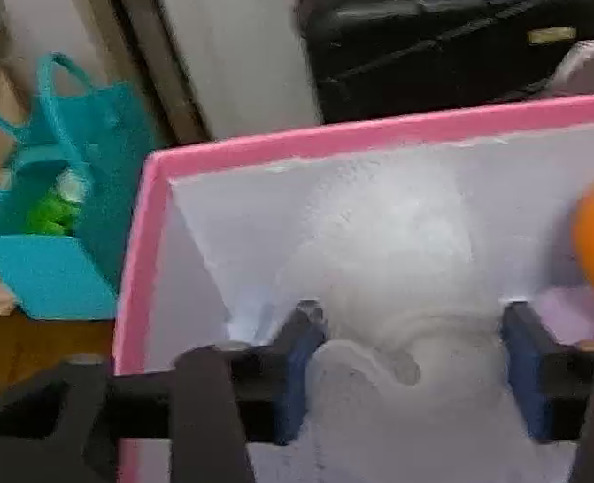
**Tell me: the point at (180,2) or the point at (339,29), which is nearer the camera?
(1) the point at (339,29)
(2) the point at (180,2)**
(1) the point at (339,29)

**From the camera, how far is the point at (589,127)?
(1) 92.4 centimetres
(2) 19.3 centimetres
(3) 42.2 centimetres**
(2) 19.3 centimetres

**between the point at (268,393) and the point at (248,133) which is further from camera
(1) the point at (248,133)
(2) the point at (268,393)**
(1) the point at (248,133)

**Find the depth of the point at (139,137).
(1) 50.3 centimetres
(2) 95.8 centimetres**
(2) 95.8 centimetres

**depth of the point at (235,119)
(1) 106.5 centimetres
(2) 151.1 centimetres**
(1) 106.5 centimetres

